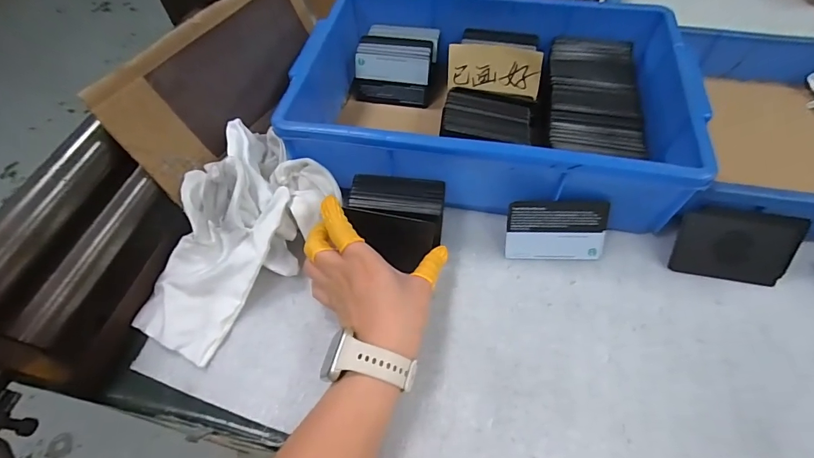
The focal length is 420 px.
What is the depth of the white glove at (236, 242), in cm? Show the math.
Opposite edges: (282, 141), (163, 346)
Actual size ≈ 21.4 cm
Size in the image = √((282 - 163)² + (346 - 141)²) = 237 px
Depth = focal length · actual size / size in the image = 420 · 21.4 / 237 = 37.9 cm
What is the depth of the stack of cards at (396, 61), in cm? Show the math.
Opposite edges: (354, 59), (433, 67)
Actual size ≈ 9.5 cm
Size in the image = √((433 - 354)² + (67 - 59)²) = 79 px
Depth = focal length · actual size / size in the image = 420 · 9.5 / 79 = 50.5 cm
